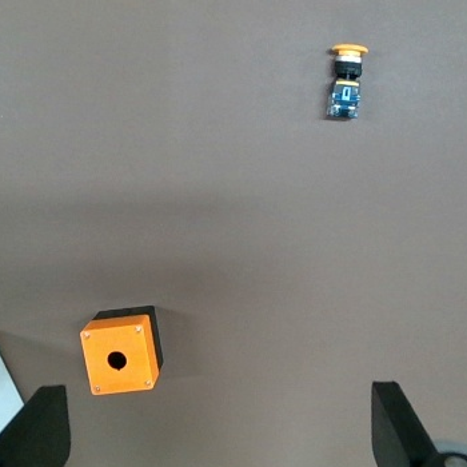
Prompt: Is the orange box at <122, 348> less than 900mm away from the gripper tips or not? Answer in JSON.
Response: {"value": true}

